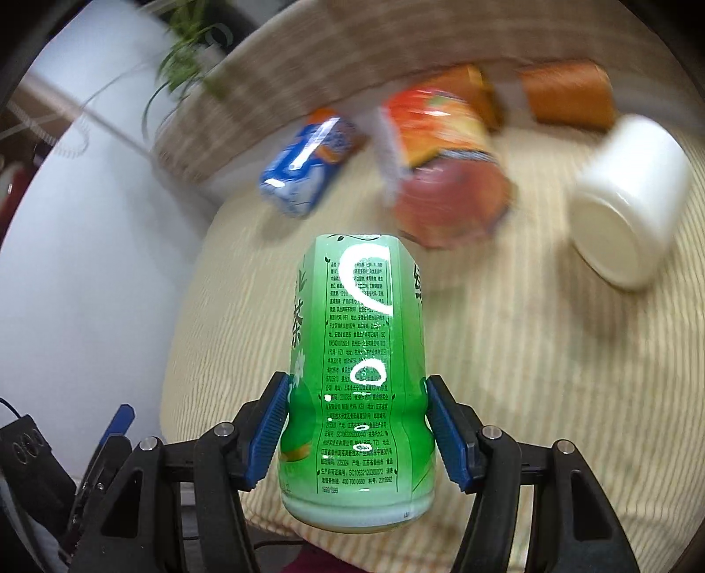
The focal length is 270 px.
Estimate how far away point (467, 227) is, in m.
0.15
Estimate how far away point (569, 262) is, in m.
0.13
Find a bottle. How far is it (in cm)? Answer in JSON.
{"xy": [356, 456], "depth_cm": 7.6}
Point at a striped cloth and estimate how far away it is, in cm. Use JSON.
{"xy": [551, 353], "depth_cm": 12.1}
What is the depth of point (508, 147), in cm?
17.7
